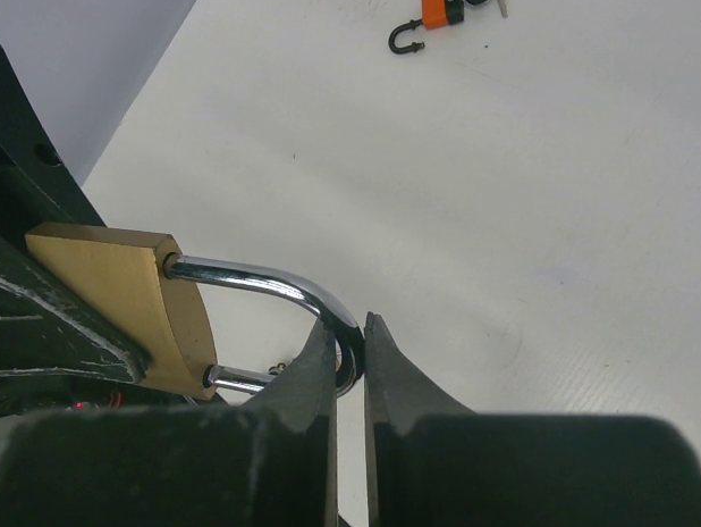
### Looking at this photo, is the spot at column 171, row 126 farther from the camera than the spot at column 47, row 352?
Yes.

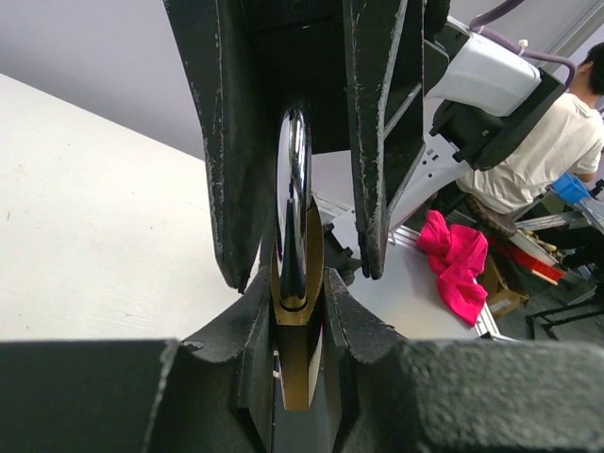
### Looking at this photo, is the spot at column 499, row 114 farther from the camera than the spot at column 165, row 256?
No.

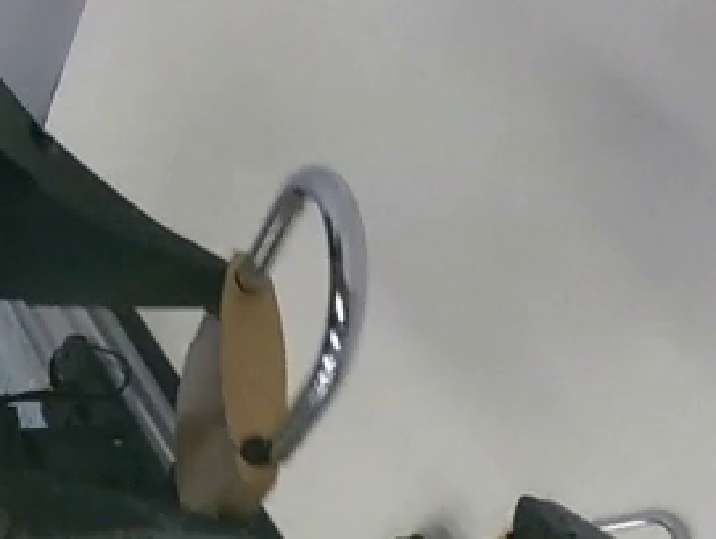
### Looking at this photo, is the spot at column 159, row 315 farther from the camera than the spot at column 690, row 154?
Yes.

